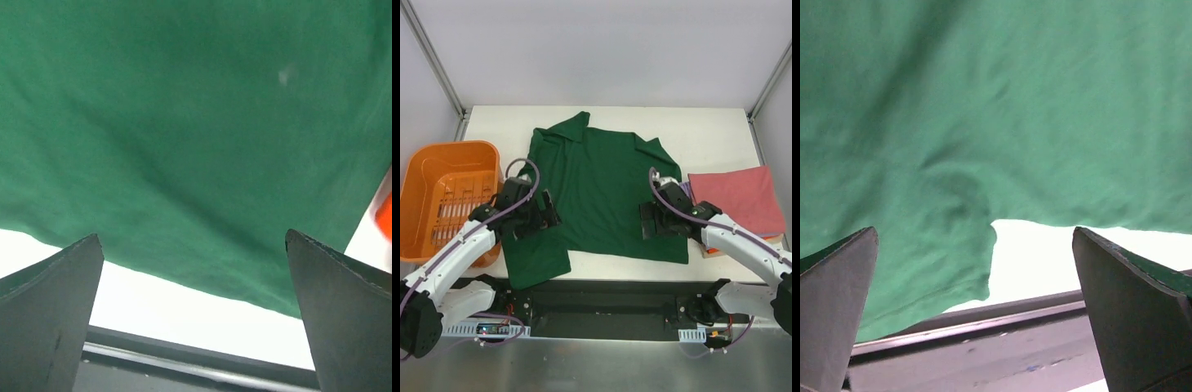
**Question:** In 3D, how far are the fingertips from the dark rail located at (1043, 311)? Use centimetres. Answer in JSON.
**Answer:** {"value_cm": 22.0}

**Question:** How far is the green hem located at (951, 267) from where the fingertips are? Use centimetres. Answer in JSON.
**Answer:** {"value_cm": 11.4}

